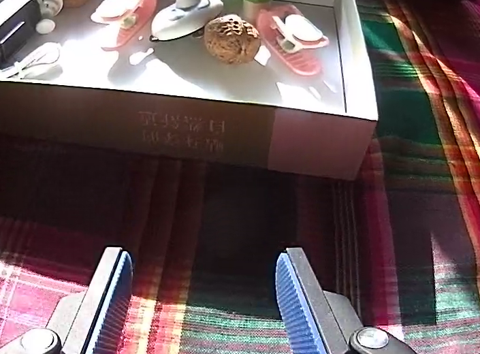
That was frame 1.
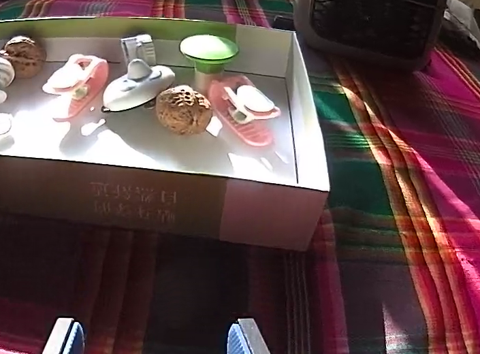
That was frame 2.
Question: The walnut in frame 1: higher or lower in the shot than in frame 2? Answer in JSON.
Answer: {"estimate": "higher"}

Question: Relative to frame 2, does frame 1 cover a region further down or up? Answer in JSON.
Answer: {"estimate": "down"}

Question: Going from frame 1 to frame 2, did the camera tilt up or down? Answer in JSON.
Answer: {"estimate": "up"}

